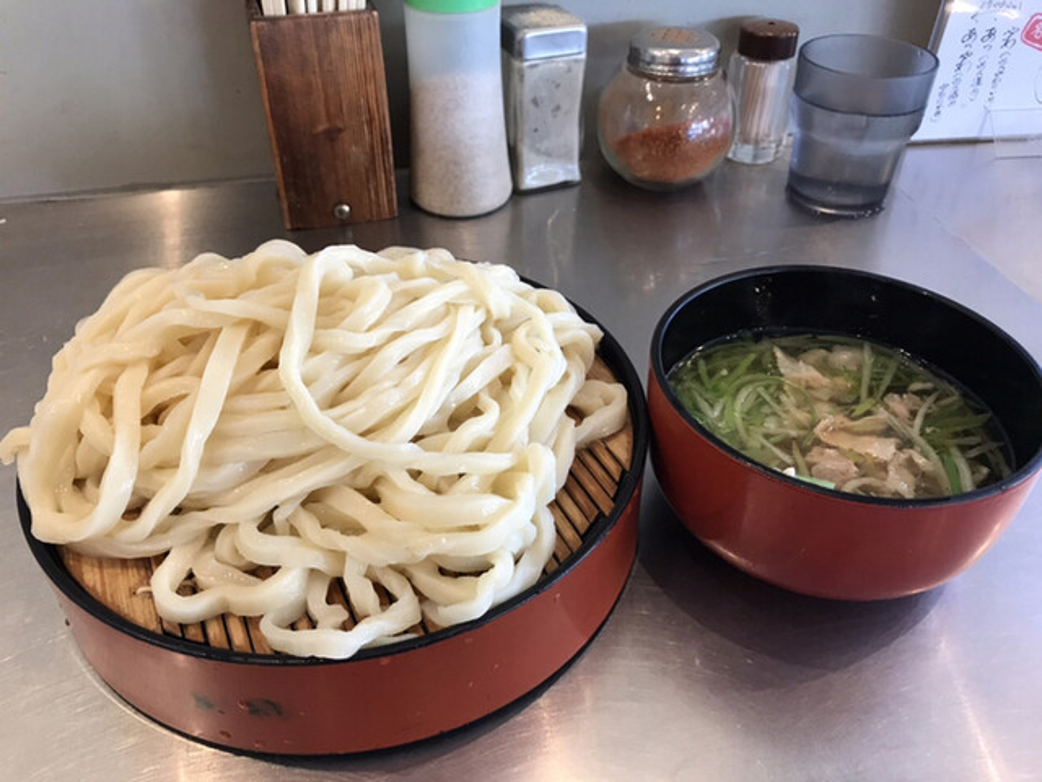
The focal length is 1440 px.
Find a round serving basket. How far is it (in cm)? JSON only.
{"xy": [375, 680], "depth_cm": 52.6}
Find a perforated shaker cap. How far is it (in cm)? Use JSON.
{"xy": [674, 52], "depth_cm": 78.1}
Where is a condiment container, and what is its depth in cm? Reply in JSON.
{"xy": [666, 109], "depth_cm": 79.8}
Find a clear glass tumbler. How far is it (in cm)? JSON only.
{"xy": [853, 119], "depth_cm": 79.7}
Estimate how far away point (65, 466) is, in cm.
56.6
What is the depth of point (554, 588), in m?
0.542
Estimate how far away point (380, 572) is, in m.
0.549
